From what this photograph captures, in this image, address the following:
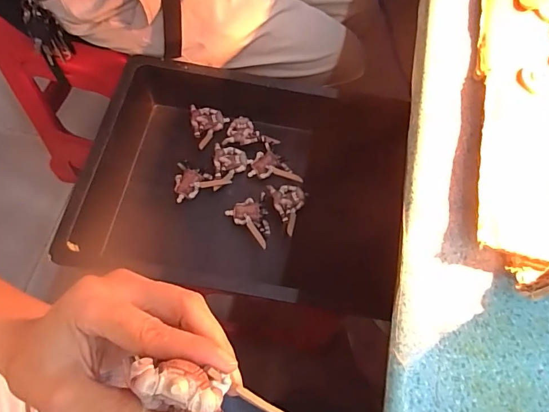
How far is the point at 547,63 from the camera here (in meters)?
0.305

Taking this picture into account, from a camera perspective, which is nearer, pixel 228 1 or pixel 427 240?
pixel 427 240

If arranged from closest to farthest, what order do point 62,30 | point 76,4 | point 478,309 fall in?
point 478,309 → point 76,4 → point 62,30

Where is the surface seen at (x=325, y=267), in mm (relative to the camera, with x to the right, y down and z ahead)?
(76, 90, 597)

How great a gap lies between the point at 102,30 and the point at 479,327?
575 mm

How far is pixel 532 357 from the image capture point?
0.774ft

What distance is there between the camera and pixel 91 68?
672 mm

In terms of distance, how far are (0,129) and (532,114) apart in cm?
127.5

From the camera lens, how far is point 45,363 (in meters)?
0.193

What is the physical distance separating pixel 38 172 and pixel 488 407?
1.156 m

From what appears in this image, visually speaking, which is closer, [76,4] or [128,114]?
[76,4]

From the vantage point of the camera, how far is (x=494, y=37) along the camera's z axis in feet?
1.052

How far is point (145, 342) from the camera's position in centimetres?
18.2

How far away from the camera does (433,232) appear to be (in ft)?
0.877

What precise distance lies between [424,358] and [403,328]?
0.020 m

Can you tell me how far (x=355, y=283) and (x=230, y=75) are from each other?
346mm

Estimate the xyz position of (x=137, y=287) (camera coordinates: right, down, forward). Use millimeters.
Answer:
(-69, 41, 207)

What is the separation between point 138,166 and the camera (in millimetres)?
626

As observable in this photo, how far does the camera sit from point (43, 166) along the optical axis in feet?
3.600

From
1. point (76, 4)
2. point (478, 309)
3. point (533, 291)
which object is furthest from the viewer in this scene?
point (76, 4)

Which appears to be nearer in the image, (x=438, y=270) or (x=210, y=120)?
(x=438, y=270)

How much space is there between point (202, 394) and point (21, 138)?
1.201 m

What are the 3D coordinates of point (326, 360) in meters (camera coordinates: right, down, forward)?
(0.119, 0.350, 0.921)
